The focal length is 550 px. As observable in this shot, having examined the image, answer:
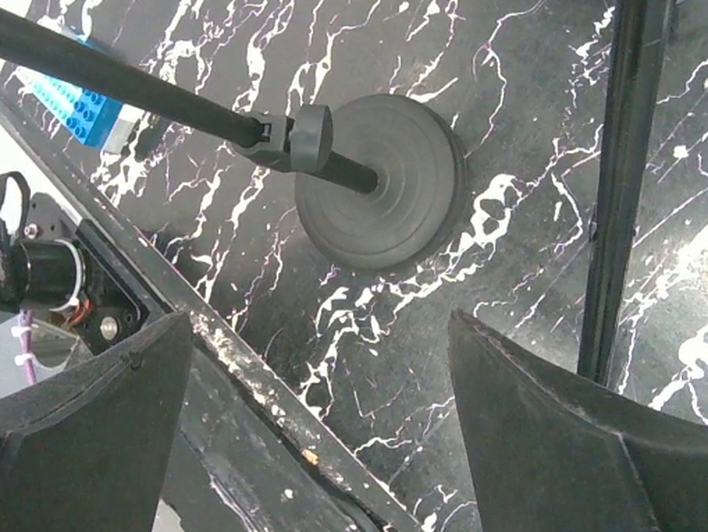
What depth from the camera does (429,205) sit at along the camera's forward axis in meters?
0.343

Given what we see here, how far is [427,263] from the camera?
13.51 inches

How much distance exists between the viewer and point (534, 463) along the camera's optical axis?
0.092 meters

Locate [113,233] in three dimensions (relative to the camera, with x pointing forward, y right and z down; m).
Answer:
(0.480, -0.217, -0.029)

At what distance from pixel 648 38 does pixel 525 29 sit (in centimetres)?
19.6

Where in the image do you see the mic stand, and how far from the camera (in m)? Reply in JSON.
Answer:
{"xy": [385, 187], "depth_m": 0.356}

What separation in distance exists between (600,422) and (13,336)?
0.604m

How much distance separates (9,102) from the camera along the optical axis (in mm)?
574

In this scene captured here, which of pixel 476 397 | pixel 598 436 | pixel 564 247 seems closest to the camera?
pixel 598 436

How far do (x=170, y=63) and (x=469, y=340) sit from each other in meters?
0.417

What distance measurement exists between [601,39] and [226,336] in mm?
316

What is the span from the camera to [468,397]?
0.433ft

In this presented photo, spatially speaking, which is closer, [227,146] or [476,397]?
[476,397]

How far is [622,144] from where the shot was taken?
0.165m

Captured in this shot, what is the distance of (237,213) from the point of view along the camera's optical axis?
1.357 ft

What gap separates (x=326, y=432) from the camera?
0.376m

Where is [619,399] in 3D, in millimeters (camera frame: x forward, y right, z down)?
(92, 43, 22)

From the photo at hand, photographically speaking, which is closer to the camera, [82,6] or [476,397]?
[476,397]
